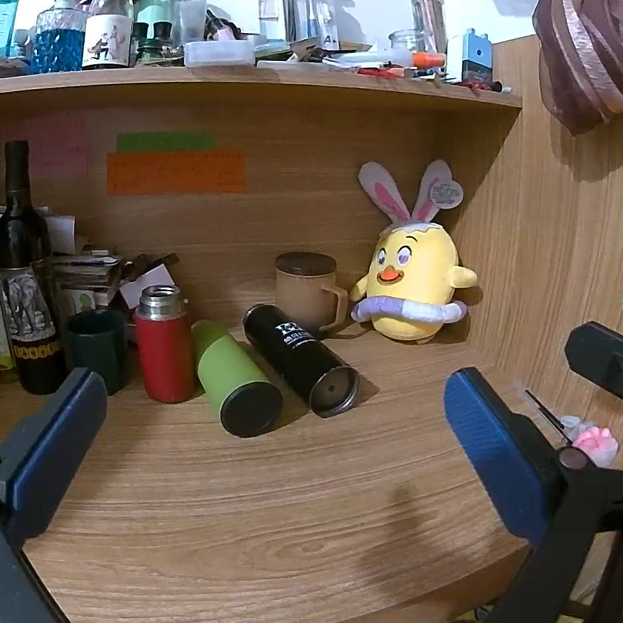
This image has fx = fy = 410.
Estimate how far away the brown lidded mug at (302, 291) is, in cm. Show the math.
Actual size: about 10.2 cm
Endpoints: (274, 292), (344, 291)
Size in pixels = sqrt((344 - 274)^2 + (292 - 291)^2) = 70 px
Depth = focal length * actual size / size in pixels = 410 * 10.2 / 70 = 59.7 cm
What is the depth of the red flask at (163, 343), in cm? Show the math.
Actual size: about 6.0 cm
Endpoints: (137, 347), (192, 340)
Size in pixels = sqrt((192 - 137)^2 + (347 - 340)^2) = 55 px
Depth = focal length * actual size / size in pixels = 410 * 6.0 / 55 = 44.7 cm
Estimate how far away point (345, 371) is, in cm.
41.6
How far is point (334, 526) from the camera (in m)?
0.269
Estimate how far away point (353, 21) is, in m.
0.587
